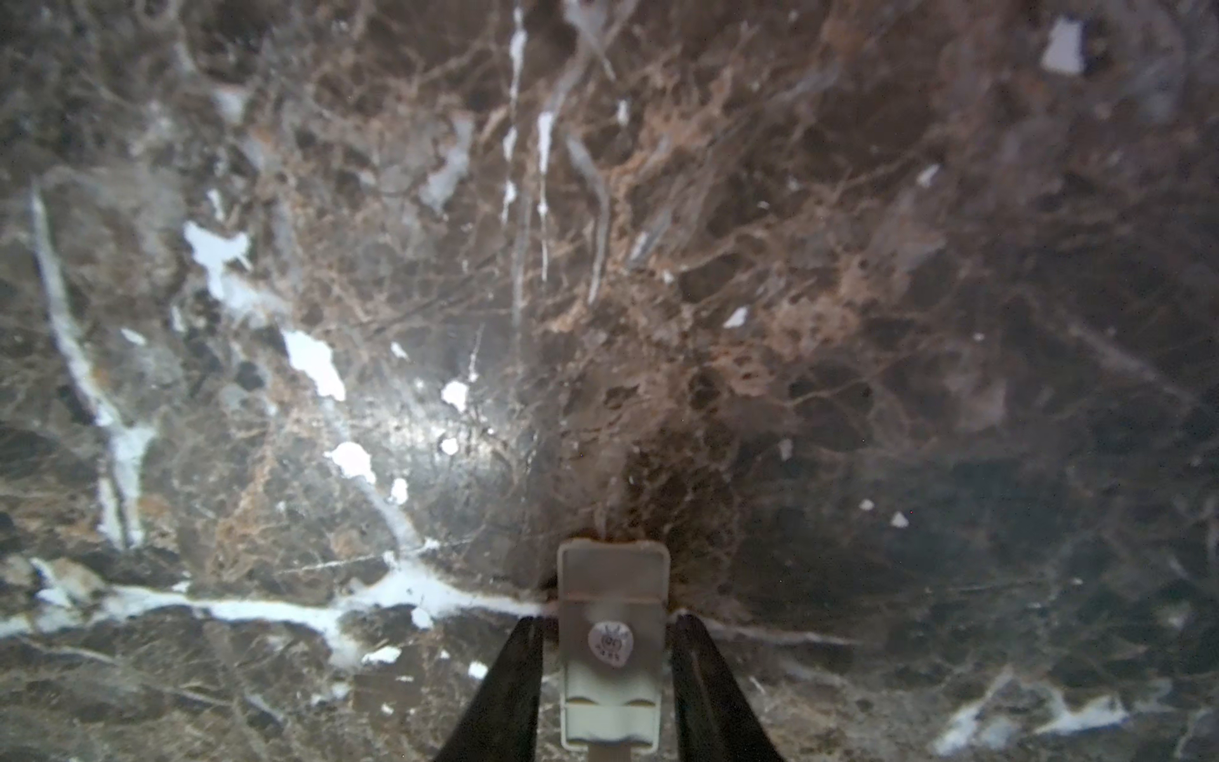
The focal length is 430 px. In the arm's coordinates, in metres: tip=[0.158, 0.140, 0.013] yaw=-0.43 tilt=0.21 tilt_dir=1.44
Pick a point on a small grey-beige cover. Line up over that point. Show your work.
Small grey-beige cover: at (610, 580)
Spot straight below the gripper: (599, 639)
Offset right in the image ≈ 0.002 m
Offset up in the image ≈ 0.014 m
Image right, in the arm's axes = (cos(yaw), sin(yaw)) = (cos(-0.43), sin(-0.43)) = (0.909, -0.417)
Image up, in the arm's axes = (-sin(yaw), cos(yaw)) = (0.417, 0.909)
Move = offset right * image right + offset up * image up = 0.002 * (0.909, -0.417) + 0.014 * (0.417, 0.909) = (0.008, 0.012) m
New position = tip + move = (0.158, 0.140) + (0.008, 0.012) = (0.166, 0.152) m
Distance to move = sqrt(0.008^2 + 0.012^2) = 0.014 m
Already lined up (within 0.02 m)? 0.014 < 0.02, so yes
